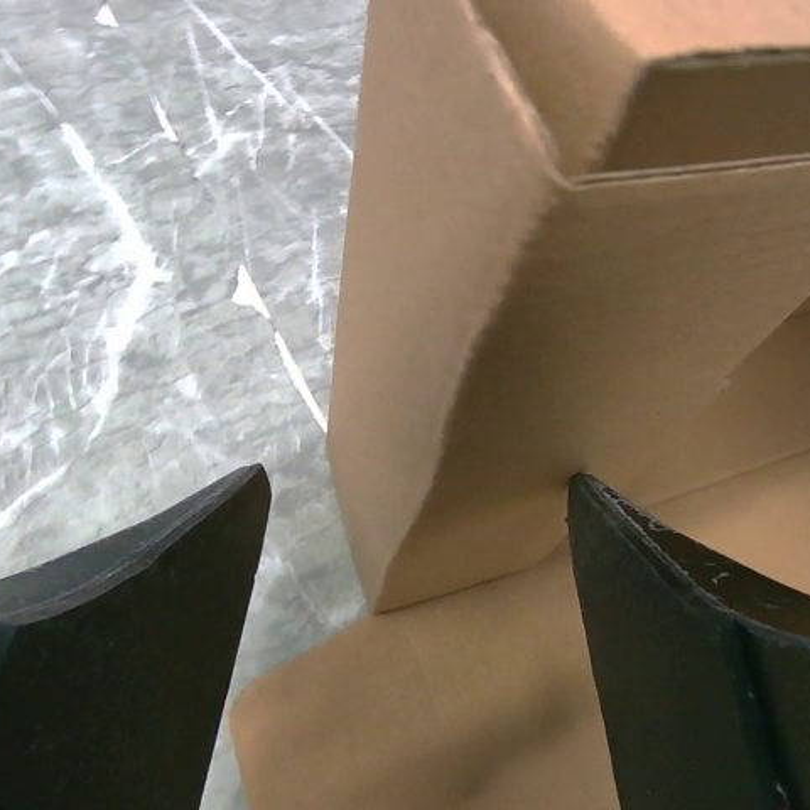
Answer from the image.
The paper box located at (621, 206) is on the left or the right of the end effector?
Right
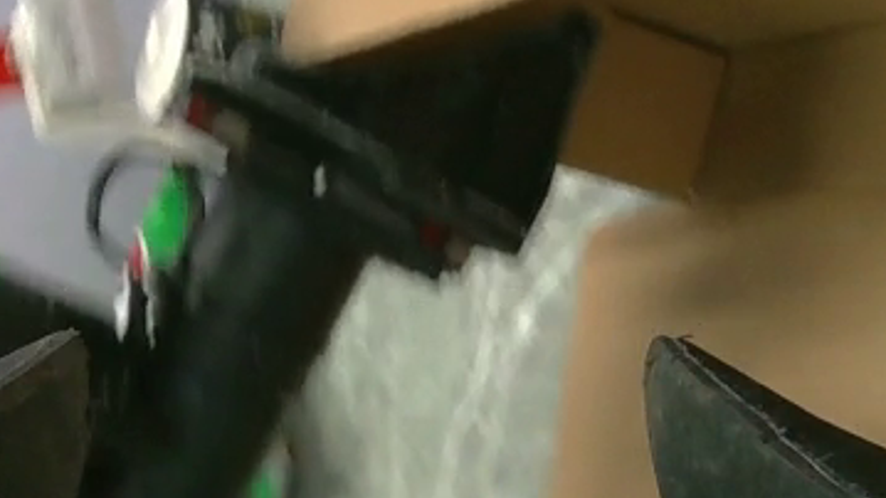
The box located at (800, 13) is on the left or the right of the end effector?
Right
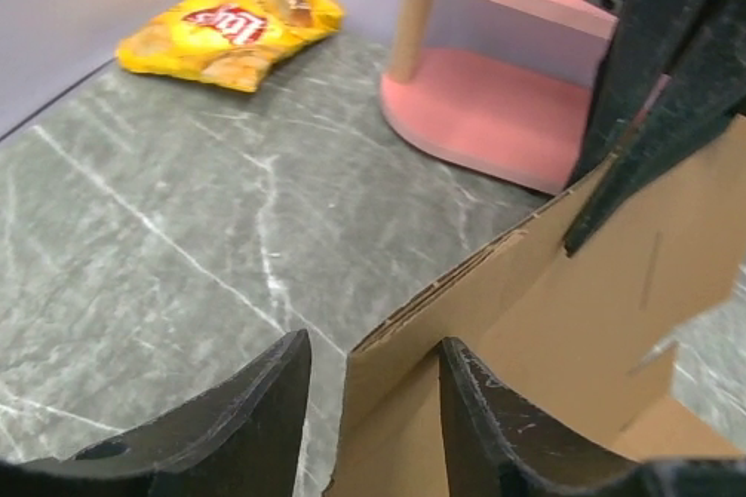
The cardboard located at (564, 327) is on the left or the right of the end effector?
Right
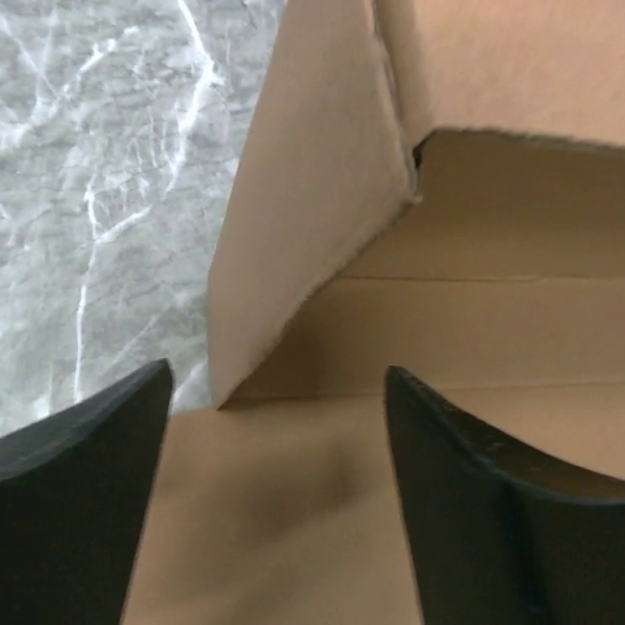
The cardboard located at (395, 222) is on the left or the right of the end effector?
Right
